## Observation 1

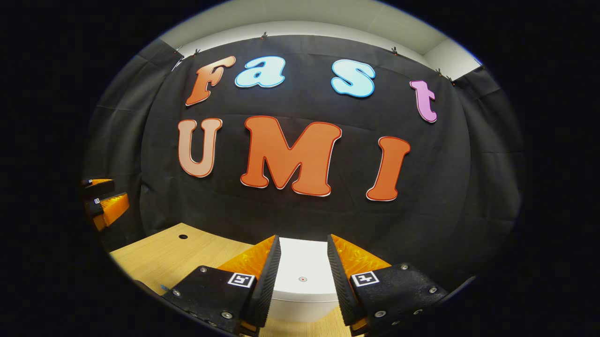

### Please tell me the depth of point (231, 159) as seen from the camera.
55 cm.

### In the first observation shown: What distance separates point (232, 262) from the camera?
8 cm.

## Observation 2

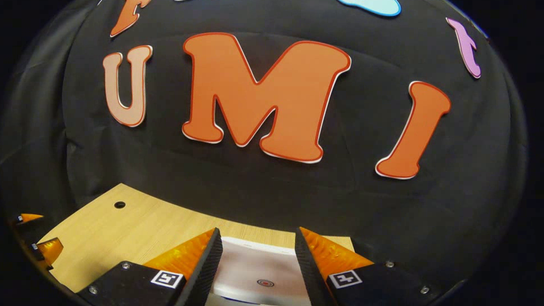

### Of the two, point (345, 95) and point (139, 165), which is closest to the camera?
Point (345, 95).

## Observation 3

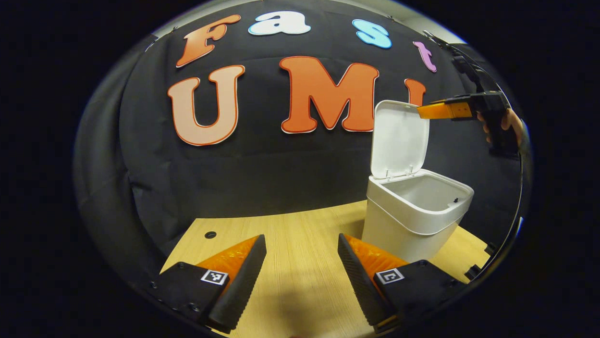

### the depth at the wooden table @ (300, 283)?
15 cm.

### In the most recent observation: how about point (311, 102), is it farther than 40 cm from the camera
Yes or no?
No.

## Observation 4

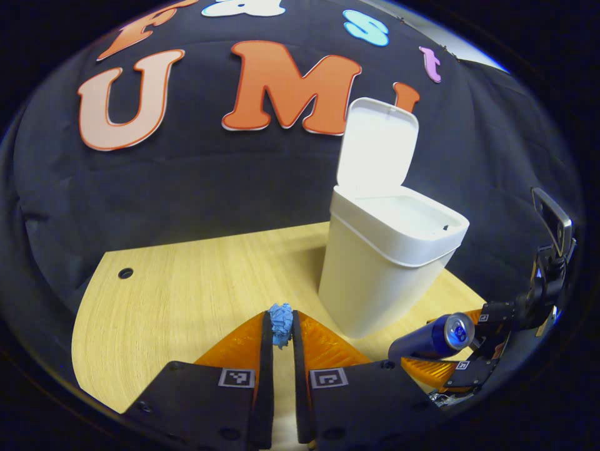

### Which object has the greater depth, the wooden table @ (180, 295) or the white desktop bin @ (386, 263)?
The wooden table.

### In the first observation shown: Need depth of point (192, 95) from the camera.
49 cm.

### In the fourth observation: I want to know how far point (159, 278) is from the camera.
20 cm.

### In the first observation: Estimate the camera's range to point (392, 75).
47 cm.

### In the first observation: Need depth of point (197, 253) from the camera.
43 cm.

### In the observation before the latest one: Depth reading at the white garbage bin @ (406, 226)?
9 cm.

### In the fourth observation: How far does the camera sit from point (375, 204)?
20 cm.

